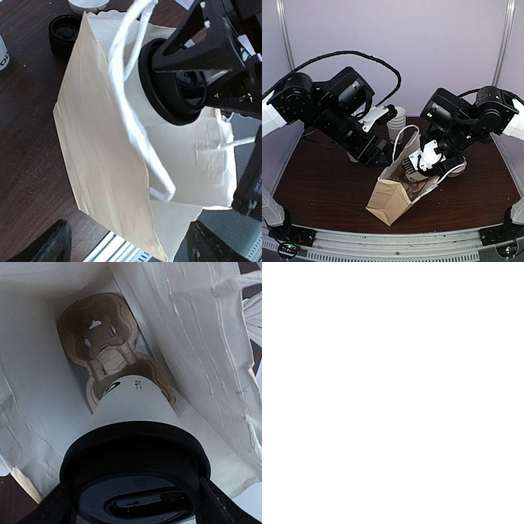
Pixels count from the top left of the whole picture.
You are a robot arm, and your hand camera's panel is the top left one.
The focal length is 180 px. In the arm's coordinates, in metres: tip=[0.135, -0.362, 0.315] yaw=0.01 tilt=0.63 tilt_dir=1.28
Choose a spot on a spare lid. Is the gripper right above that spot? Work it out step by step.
Spare lid: pixel (64, 34)
Going straight down, the gripper lands at: (99, 184)
Gap right in the picture ≈ -0.098 m
Gap up in the picture ≈ 0.314 m
Picture right, in the arm's axes = (cos(yaw), sin(yaw)) = (cos(0.01), sin(0.01)) = (1.000, 0.010)
Picture up, in the arm's axes = (-sin(yaw), cos(yaw)) = (-0.010, 1.000)
Move = gap right × picture right + gap up × picture up = -0.098 × (1.000, 0.010) + 0.314 × (-0.010, 1.000) = (-0.101, 0.313) m
Target = tip + move = (0.135, -0.362) + (-0.101, 0.313) = (0.034, -0.049) m
Distance to move = √((-0.101)² + 0.313²) = 0.329 m
Lined up (within 0.02 m)? 0.329 ≥ 0.02, so no
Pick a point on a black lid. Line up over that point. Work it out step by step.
Black lid: pixel (177, 90)
Going straight down, the gripper lands at: (99, 184)
Gap right in the picture ≈ 0.043 m
Gap up in the picture ≈ 0.096 m
Picture right, in the arm's axes = (cos(yaw), sin(yaw)) = (cos(0.01), sin(0.01)) = (1.000, 0.010)
Picture up, in the arm's axes = (-sin(yaw), cos(yaw)) = (-0.010, 1.000)
Move = gap right × picture right + gap up × picture up = 0.043 × (1.000, 0.010) + 0.096 × (-0.010, 1.000) = (0.042, 0.096) m
Target = tip + move = (0.135, -0.362) + (0.042, 0.096) = (0.177, -0.266) m
Distance to move = √(0.042² + 0.096²) = 0.105 m
Lined up to begin with (within 0.02 m)? 0.105 ≥ 0.02, so no
